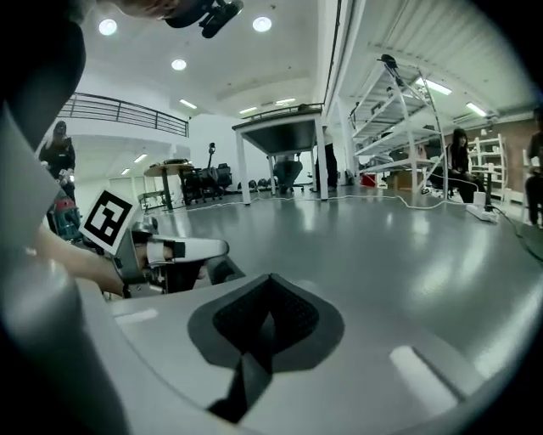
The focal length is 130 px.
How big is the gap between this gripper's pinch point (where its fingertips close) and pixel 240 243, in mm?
311

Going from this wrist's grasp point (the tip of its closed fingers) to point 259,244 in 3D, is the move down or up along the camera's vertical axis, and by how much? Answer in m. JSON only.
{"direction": "down", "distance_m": 0.044}

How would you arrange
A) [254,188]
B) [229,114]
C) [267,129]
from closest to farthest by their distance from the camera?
[267,129] → [254,188] → [229,114]

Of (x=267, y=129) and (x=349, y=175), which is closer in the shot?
(x=267, y=129)

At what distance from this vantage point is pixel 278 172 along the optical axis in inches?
80.59

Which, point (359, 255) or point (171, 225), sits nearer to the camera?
point (359, 255)

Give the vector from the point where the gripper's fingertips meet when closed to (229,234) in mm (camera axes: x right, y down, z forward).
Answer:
(-163, 35, 378)

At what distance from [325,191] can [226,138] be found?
4431 millimetres

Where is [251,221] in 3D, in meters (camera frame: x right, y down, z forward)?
(-0.108, 0.045, 0.645)

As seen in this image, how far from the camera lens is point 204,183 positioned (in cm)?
222.4

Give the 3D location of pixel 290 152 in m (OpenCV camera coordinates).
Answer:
(0.292, -0.981, 1.974)

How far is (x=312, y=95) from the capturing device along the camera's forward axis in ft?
19.327

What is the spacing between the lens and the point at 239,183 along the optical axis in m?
4.227

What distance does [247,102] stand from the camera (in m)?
6.343

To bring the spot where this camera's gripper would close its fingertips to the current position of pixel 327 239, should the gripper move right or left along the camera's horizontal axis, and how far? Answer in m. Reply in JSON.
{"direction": "right", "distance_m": 0.168}

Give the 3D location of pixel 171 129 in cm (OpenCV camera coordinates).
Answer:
(-400.8, -329.1, 376.4)

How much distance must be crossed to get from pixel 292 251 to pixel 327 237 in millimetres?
130

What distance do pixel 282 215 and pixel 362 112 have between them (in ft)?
9.488

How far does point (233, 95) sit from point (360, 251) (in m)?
8.810

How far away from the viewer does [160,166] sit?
157.3cm

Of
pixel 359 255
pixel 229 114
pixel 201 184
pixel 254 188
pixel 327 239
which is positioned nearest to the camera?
pixel 359 255

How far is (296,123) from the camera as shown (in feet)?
3.147

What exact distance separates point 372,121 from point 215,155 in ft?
15.171

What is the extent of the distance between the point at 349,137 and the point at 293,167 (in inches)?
70.97

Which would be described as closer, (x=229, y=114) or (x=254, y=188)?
(x=254, y=188)

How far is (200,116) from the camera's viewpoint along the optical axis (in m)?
4.008

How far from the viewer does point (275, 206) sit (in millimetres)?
999
